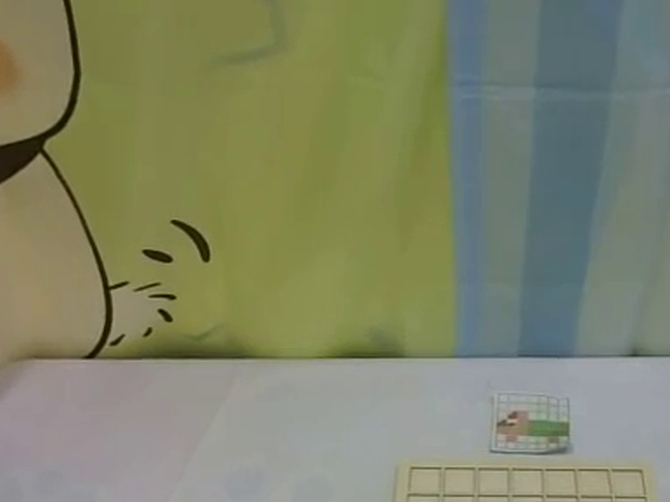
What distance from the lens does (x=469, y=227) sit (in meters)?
0.683

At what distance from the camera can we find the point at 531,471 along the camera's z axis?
2.225 feet

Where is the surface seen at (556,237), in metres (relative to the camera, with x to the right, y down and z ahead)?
(0.187, -0.014, 0.674)

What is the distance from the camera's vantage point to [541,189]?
2.101ft

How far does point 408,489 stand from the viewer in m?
0.675

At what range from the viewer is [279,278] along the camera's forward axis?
0.768 m

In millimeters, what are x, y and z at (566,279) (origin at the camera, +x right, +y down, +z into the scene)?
(207, 27, 710)

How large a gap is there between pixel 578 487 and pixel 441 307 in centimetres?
22.1

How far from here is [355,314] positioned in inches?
31.00

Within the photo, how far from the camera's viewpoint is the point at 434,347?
2.627 feet

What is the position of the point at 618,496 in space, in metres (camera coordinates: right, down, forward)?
(0.238, 0.233, 0.645)

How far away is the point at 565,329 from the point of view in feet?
2.479

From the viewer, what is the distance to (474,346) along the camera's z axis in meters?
0.787
